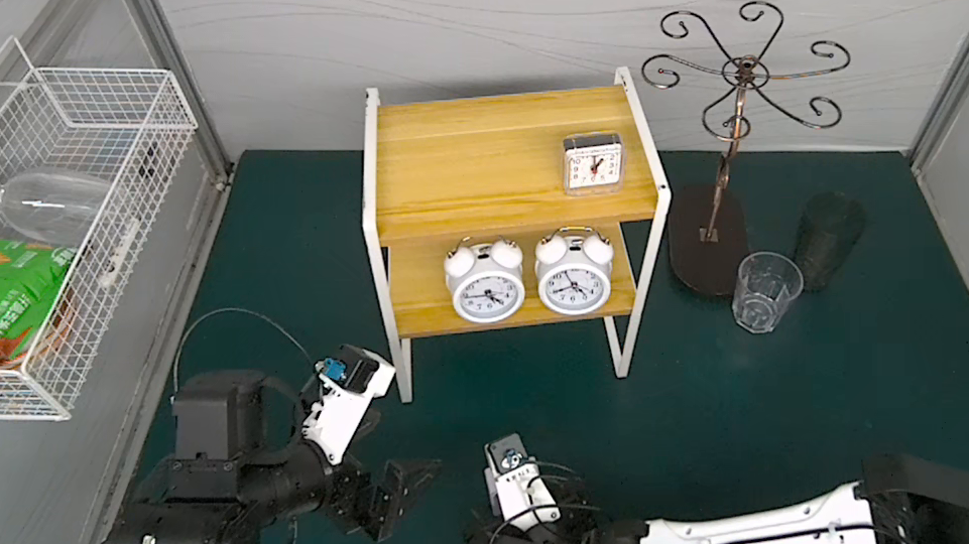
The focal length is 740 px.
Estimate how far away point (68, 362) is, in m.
0.60
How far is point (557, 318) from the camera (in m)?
0.84
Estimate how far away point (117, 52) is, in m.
0.98
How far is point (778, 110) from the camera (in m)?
0.85
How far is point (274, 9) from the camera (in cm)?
103.1
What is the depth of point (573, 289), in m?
0.82
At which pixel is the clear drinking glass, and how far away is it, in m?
(764, 282), 1.037 m
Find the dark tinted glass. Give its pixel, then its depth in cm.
(830, 225), 98.5 cm
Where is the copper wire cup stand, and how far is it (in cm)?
(708, 222), 109.2 cm
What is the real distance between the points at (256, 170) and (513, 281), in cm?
64.6
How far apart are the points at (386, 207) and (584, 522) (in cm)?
36.5
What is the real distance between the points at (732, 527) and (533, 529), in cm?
23.5
